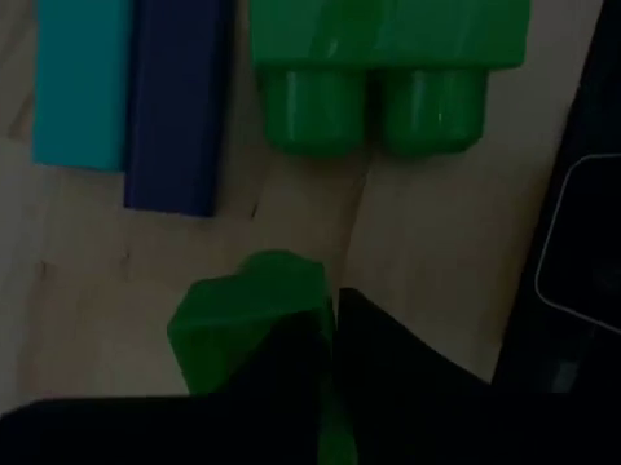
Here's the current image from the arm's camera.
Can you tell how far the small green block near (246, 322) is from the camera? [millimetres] 89
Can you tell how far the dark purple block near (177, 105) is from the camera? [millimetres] 111
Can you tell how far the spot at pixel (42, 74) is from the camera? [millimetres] 108
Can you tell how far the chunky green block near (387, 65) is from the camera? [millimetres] 100
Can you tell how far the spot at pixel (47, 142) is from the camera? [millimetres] 110
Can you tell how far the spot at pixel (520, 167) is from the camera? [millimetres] 136
